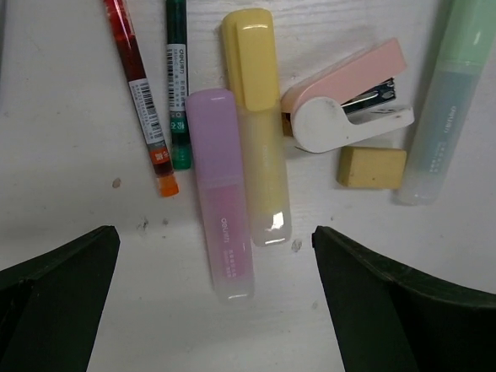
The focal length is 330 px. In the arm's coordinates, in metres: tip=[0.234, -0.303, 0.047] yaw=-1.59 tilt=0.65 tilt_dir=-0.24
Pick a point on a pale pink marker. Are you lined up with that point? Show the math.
Pale pink marker: at (223, 192)
Going straight down, the gripper lands at: (210, 218)
Error right in the picture ≈ 0.007 m
Error up in the picture ≈ 0.014 m
Picture right, in the arm's axes = (cos(yaw), sin(yaw)) = (cos(-1.59), sin(-1.59)) = (-0.019, -1.000)
Picture up, in the arm's axes = (-sin(yaw), cos(yaw)) = (1.000, -0.019)
Move = error right × picture right + error up × picture up = 0.007 × (-0.019, -1.000) + 0.014 × (1.000, -0.019) = (0.014, -0.007) m
Goal = tip + move = (0.234, -0.303) + (0.014, -0.007) = (0.248, -0.310) m
Length of the move = √(0.014² + (-0.007)²) = 0.016 m
Lined up (within 0.02 m)? 0.016 < 0.02, so yes
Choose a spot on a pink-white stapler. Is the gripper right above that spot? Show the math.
Pink-white stapler: at (344, 104)
Going straight down, the gripper lands at: (210, 218)
Error right in the picture ≈ 0.065 m
Error up in the picture ≈ 0.056 m
Picture right, in the arm's axes = (cos(yaw), sin(yaw)) = (cos(-1.59), sin(-1.59)) = (-0.019, -1.000)
Picture up, in the arm's axes = (-sin(yaw), cos(yaw)) = (1.000, -0.019)
Move = error right × picture right + error up × picture up = 0.065 × (-0.019, -1.000) + 0.056 × (1.000, -0.019) = (0.055, -0.066) m
Goal = tip + move = (0.234, -0.303) + (0.055, -0.066) = (0.289, -0.369) m
Length of the move = √(0.055² + (-0.066)²) = 0.086 m
Lined up (within 0.02 m)? 0.086 ≥ 0.02, so no
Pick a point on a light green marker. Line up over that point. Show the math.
Light green marker: at (445, 100)
Going straight down, the gripper lands at: (210, 218)
Error right in the picture ≈ 0.125 m
Error up in the picture ≈ 0.058 m
Picture right, in the arm's axes = (cos(yaw), sin(yaw)) = (cos(-1.59), sin(-1.59)) = (-0.019, -1.000)
Picture up, in the arm's axes = (-sin(yaw), cos(yaw)) = (1.000, -0.019)
Move = error right × picture right + error up × picture up = 0.125 × (-0.019, -1.000) + 0.058 × (1.000, -0.019) = (0.056, -0.126) m
Goal = tip + move = (0.234, -0.303) + (0.056, -0.126) = (0.290, -0.429) m
Length of the move = √(0.056² + (-0.126)²) = 0.138 m
Lined up to begin with (within 0.02 m)? 0.138 ≥ 0.02, so no
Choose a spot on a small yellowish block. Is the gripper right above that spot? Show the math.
Small yellowish block: at (372, 167)
Going straight down, the gripper lands at: (210, 218)
Error right in the picture ≈ 0.089 m
Error up in the picture ≈ 0.024 m
Picture right, in the arm's axes = (cos(yaw), sin(yaw)) = (cos(-1.59), sin(-1.59)) = (-0.019, -1.000)
Picture up, in the arm's axes = (-sin(yaw), cos(yaw)) = (1.000, -0.019)
Move = error right × picture right + error up × picture up = 0.089 × (-0.019, -1.000) + 0.024 × (1.000, -0.019) = (0.022, -0.089) m
Goal = tip + move = (0.234, -0.303) + (0.022, -0.089) = (0.256, -0.392) m
Length of the move = √(0.022² + (-0.089)²) = 0.092 m
Lined up (within 0.02 m)? 0.092 ≥ 0.02, so no
